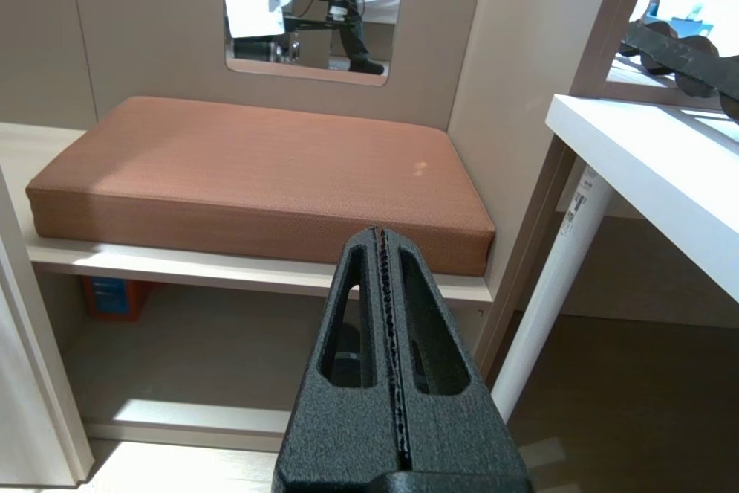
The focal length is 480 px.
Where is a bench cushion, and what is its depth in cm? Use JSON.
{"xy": [256, 171], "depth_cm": 75.6}
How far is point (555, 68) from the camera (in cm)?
55.9
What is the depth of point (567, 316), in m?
1.312
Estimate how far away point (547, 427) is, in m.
1.020
